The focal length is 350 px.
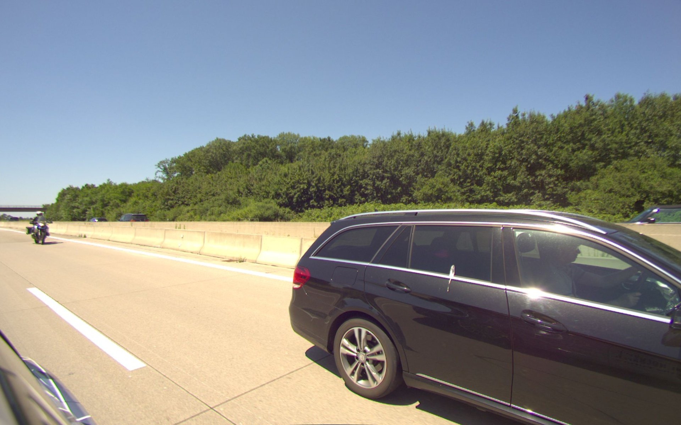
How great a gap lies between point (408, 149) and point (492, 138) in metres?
13.4

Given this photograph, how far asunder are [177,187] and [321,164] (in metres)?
34.1

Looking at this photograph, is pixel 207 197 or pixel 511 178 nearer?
pixel 511 178

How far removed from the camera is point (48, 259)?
40.5 feet

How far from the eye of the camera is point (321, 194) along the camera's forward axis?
56.7m

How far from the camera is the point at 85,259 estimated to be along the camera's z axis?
40.6 feet

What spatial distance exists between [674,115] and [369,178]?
3902 cm

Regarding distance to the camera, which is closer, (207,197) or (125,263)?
(125,263)

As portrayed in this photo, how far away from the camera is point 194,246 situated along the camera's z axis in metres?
13.5

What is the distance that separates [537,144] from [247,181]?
149ft

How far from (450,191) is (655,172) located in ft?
56.5

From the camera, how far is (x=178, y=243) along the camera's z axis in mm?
14462

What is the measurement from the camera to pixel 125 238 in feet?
61.3

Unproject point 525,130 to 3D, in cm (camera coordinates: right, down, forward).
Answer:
(2458, -1011, 4577)

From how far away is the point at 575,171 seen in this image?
4063 cm

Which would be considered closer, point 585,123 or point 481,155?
point 585,123

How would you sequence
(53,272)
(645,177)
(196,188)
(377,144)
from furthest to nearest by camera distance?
(196,188)
(377,144)
(645,177)
(53,272)

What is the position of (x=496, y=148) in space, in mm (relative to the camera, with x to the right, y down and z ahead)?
(22484, -8527, 49231)

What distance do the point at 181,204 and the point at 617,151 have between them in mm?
72302

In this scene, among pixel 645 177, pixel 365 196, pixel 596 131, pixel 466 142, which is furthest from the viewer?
pixel 365 196

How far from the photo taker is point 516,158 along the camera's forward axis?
4546 cm

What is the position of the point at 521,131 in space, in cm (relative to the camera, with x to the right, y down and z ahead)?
(2391, -996, 4529)

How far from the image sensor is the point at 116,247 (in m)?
17.1
